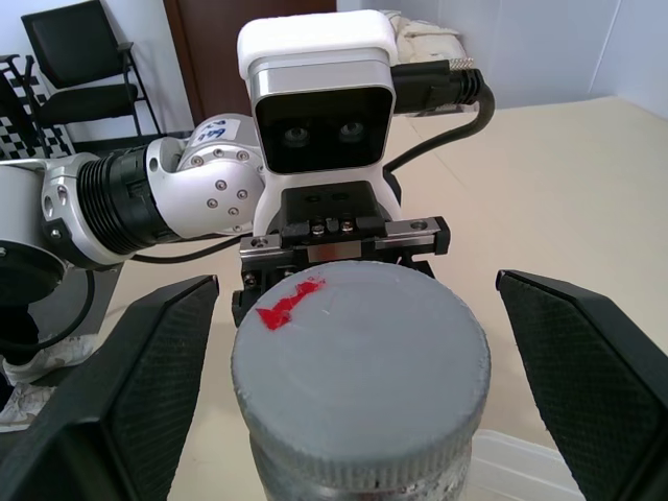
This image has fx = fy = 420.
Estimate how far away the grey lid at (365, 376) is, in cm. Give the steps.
True size ≈ 4.1 cm
Endpoints: (233, 376), (488, 376)
Apparent size = 488 - 233 = 255 px
Depth = focal length × true size / apparent size = 420 × 4.1 / 255 = 6.8 cm
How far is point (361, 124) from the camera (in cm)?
12.8
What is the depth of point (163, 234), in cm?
22.7
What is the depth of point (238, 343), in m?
0.069
